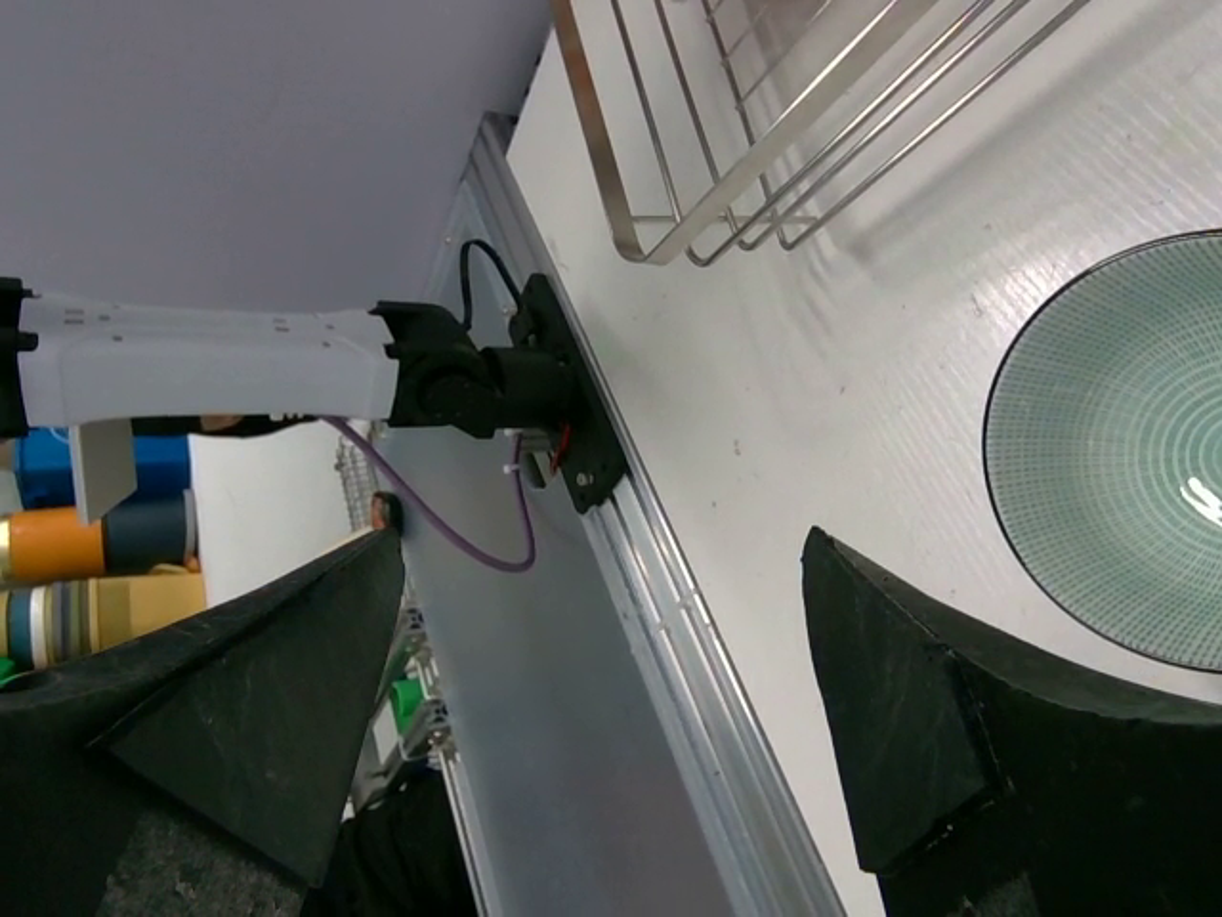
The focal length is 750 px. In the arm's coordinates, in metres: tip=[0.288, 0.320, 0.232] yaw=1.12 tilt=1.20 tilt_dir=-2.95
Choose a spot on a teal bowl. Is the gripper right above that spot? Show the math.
Teal bowl: at (1127, 478)
Going straight down, the gripper lands at: (1024, 505)
Error right in the image: about 0.020 m
Error up in the image: about 0.010 m
Image right, in the arm's axes = (cos(yaw), sin(yaw)) = (cos(1.12), sin(1.12)) = (0.436, 0.900)
Image up, in the arm's axes = (-sin(yaw), cos(yaw)) = (-0.900, 0.436)
Move = error right * image right + error up * image up = 0.020 * (0.436, 0.900) + 0.010 * (-0.900, 0.436) = (0.000, 0.022) m
New position = tip + move = (0.288, 0.320) + (0.000, 0.022) = (0.288, 0.342) m
Distance to move = sqrt(0.000^2 + 0.022^2) = 0.022 m
Lined up (within 0.02 m)? 0.022 >= 0.02, so no
